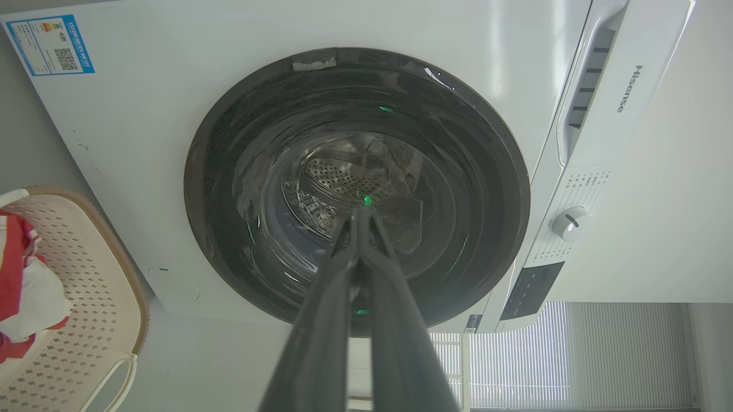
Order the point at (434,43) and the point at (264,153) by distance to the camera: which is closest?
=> point at (434,43)
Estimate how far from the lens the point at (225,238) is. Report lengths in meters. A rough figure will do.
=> 0.45
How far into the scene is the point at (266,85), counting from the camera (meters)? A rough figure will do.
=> 0.32
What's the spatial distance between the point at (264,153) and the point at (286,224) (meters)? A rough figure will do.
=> 0.15
